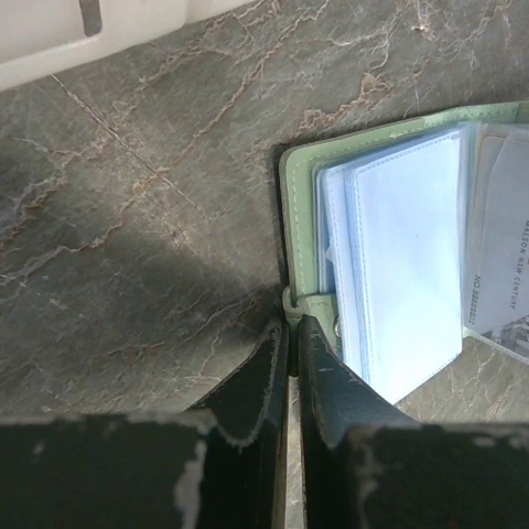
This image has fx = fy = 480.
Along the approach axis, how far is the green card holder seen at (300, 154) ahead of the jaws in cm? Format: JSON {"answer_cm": 2.9}
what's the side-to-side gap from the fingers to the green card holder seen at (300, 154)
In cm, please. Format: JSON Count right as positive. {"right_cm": 0.2}
